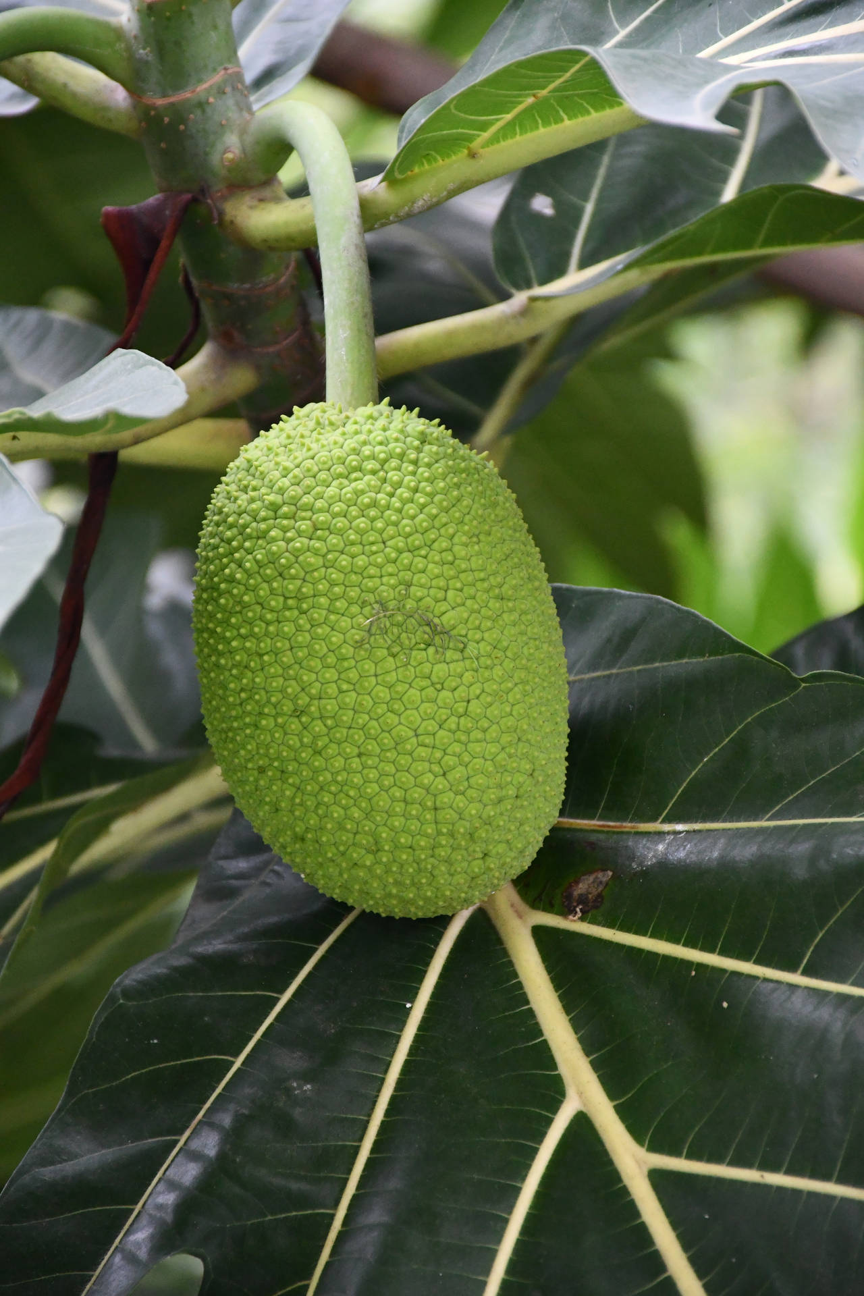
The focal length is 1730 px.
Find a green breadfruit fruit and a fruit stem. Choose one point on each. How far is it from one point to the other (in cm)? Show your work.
Green breadfruit fruit: pixel (381, 660), depth ~ 53.4 cm
Fruit stem: pixel (331, 240), depth ~ 55.7 cm
Offset in the image plane ~ 13.6 cm
Depth offset = 55.7 - 53.4 = 2.3 cm
Straight-line distance = sqrt(offset in the image plane**2 + depth offset**2) = sqrt(13.6**2 + 2.3**2) = 13.8 cm
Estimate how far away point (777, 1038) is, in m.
0.54
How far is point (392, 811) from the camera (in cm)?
53.6
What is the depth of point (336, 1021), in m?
0.58
